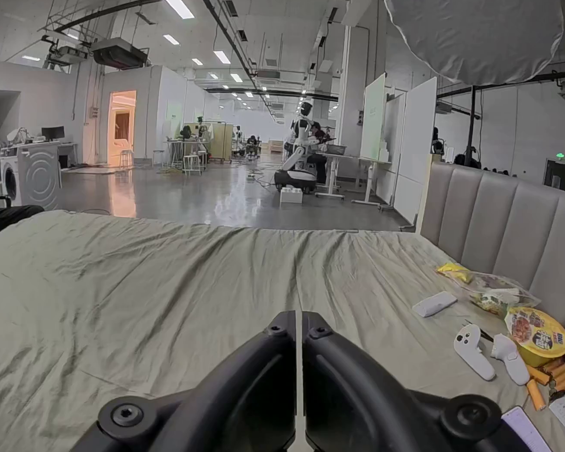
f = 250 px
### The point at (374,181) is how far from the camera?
4.14 meters

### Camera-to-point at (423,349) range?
0.40 meters

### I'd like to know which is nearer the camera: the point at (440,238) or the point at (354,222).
the point at (440,238)

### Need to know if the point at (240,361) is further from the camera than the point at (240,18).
no

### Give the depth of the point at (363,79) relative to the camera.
4.87 meters

